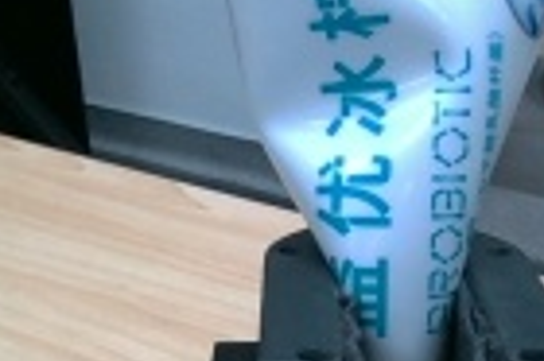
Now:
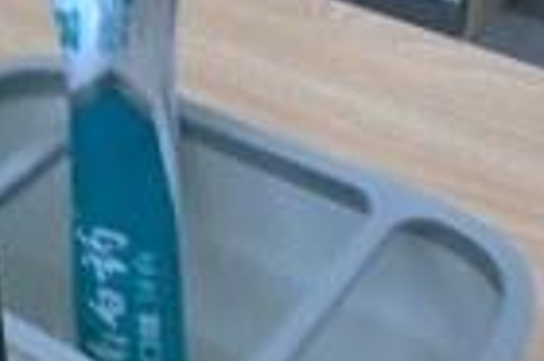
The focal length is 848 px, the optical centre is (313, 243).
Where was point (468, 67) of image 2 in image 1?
hidden
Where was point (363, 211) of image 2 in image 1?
out of view
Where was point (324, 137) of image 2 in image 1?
out of view
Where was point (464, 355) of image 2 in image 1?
out of view
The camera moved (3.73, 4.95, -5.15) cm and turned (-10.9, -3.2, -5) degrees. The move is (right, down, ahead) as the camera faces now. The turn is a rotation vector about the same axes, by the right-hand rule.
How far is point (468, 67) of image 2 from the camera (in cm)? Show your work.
Same point in image 1: hidden, so can't triangulate
Depth by eye: about 42.0 cm
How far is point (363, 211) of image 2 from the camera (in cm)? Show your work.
Same point in image 1: out of view, so can't triangulate
Depth by eye: about 18.8 cm
